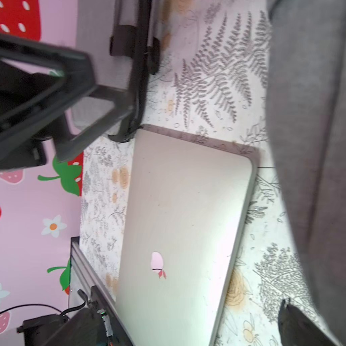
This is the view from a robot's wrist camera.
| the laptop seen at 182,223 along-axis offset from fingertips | 155 mm |
